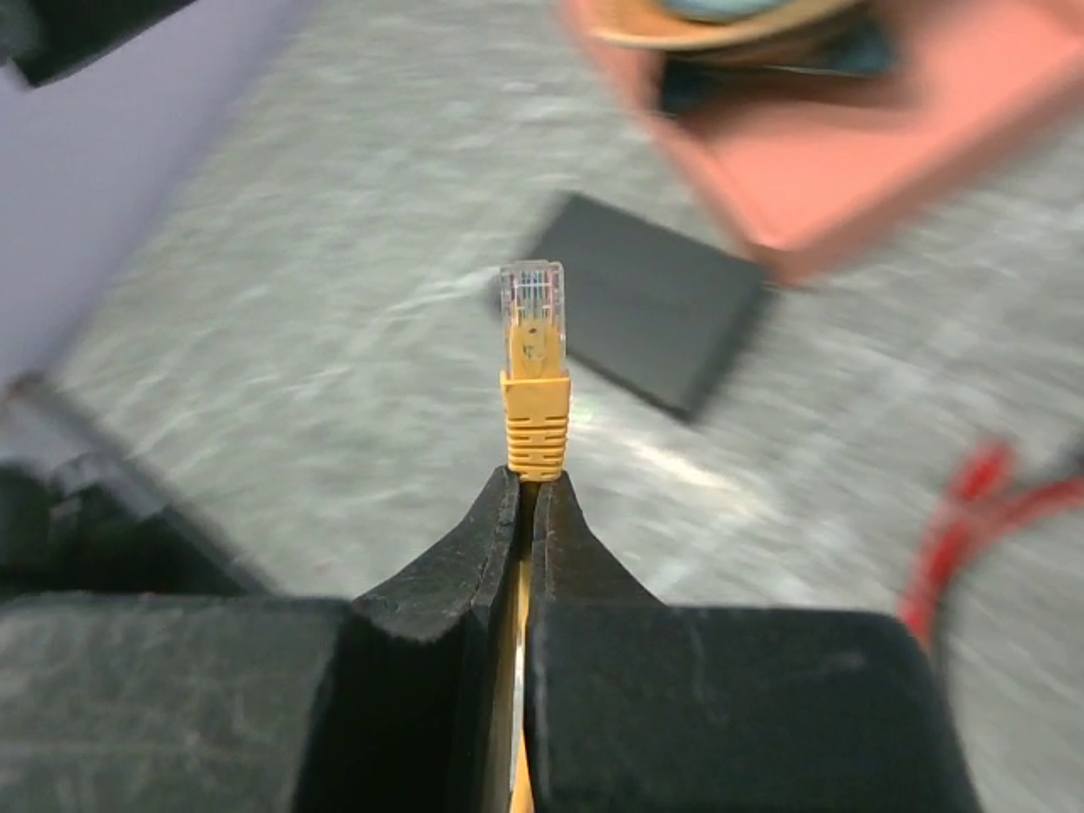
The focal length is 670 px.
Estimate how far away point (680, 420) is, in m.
0.405
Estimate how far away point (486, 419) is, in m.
0.454
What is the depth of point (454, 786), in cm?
6.4
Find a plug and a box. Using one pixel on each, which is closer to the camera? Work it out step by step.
Plug: pixel (534, 348), depth ≈ 12.7 cm
Box: pixel (652, 305), depth ≈ 41.1 cm
Depths: 12.7 < 41.1
Closer to the camera: plug
